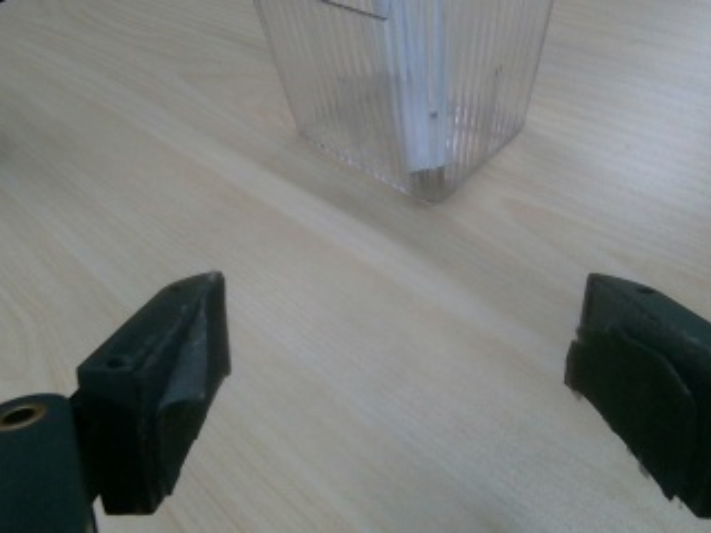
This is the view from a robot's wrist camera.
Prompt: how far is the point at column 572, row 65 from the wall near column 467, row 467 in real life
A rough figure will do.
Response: No wall in this image

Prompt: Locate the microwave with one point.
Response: Not in view

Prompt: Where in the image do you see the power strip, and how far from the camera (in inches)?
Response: Not in this picture

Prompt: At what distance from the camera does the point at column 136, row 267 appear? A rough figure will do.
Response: Roughly 9 inches

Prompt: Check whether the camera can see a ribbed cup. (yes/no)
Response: Yes

